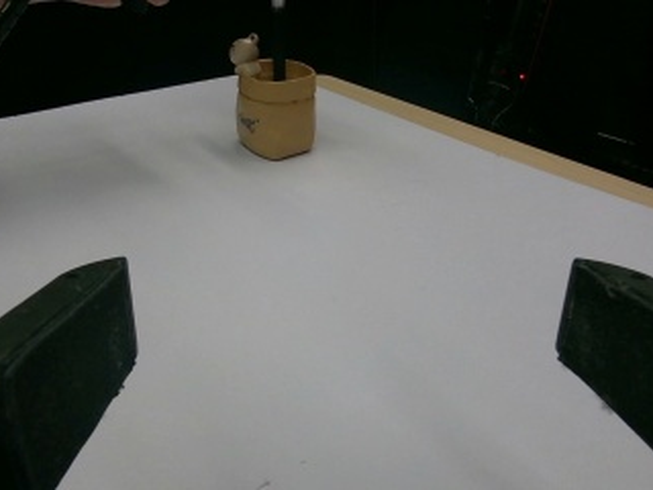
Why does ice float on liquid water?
Ice is less dense than liquid water, so it floats.

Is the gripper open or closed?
It's open.

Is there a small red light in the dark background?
Yes, a small red light is visible in the background.

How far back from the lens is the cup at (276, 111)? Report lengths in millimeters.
404mm

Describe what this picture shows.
Two dark gripper fingers frame a white tabletop, with a tan pot-like container holding a thin dark object near the far edge.

